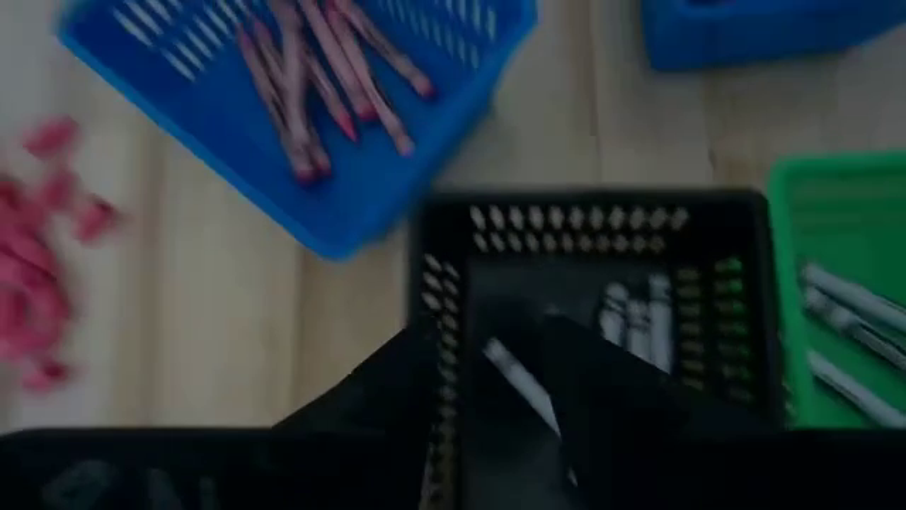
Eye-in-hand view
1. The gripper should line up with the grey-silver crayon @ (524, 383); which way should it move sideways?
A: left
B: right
B
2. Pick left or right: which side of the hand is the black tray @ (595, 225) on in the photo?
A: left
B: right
B
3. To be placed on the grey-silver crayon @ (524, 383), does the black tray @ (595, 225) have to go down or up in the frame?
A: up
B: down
B
